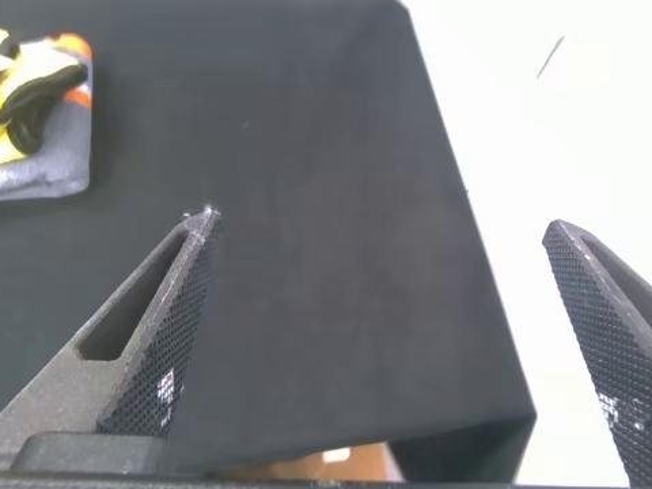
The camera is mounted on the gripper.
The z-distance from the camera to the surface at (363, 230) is 45.4cm.
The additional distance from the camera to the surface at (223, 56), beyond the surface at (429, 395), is 17.3cm.
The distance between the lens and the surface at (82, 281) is 40.9cm.
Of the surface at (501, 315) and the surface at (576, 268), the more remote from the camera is the surface at (501, 315).
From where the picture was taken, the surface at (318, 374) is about 38.4cm away.
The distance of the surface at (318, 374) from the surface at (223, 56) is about 40.6cm.
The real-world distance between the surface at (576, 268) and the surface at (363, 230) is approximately 34.6cm.
